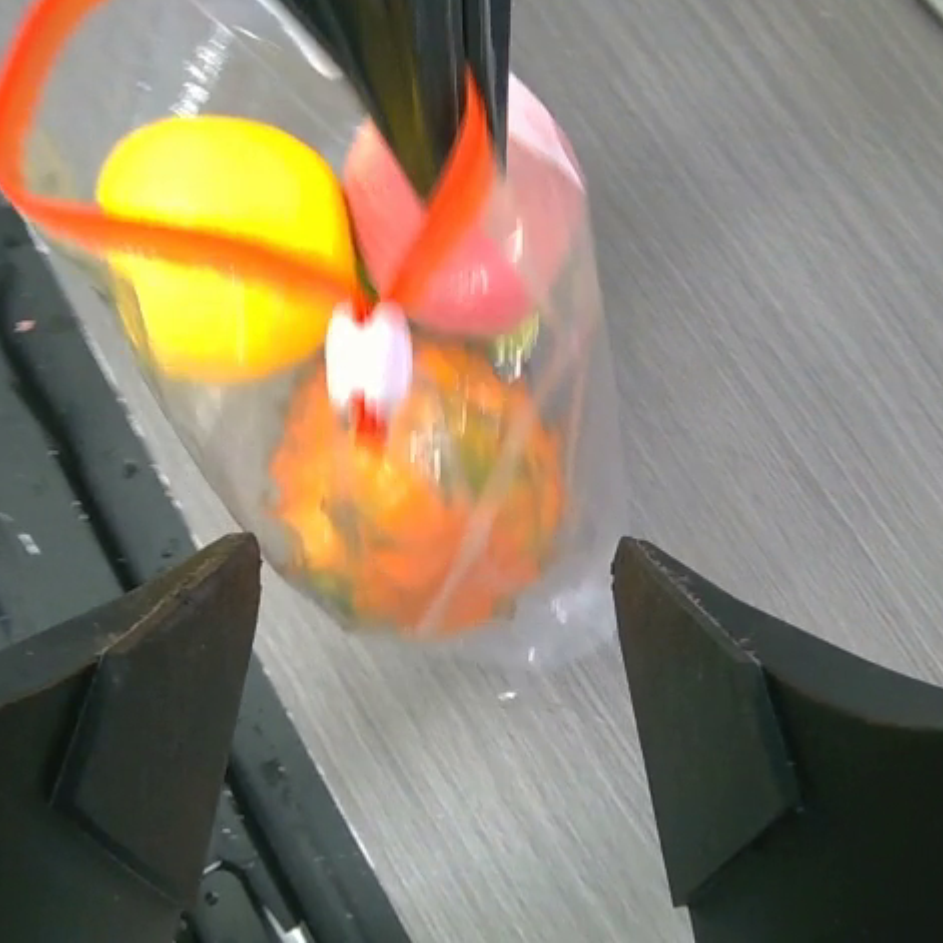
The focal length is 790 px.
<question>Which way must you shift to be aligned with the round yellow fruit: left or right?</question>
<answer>left</answer>
